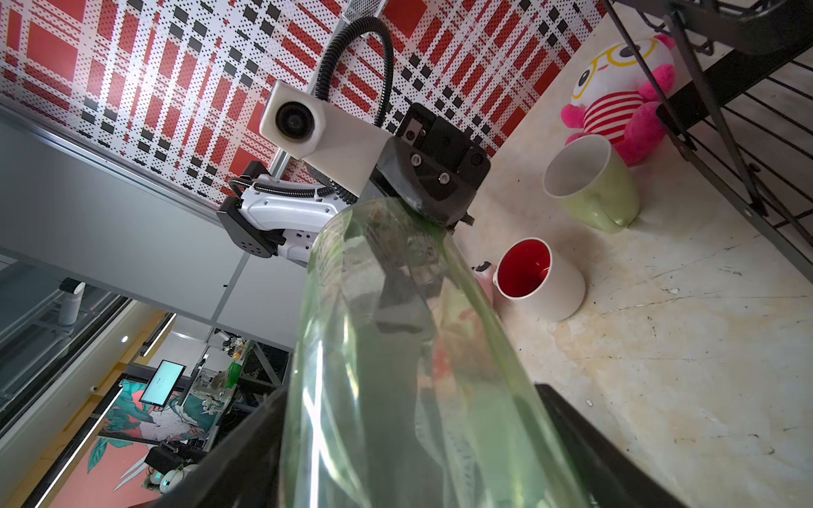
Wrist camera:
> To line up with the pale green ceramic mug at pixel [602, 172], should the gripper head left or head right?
right
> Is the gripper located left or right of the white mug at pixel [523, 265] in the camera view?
left
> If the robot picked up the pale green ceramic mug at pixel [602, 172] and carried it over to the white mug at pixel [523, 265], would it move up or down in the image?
down
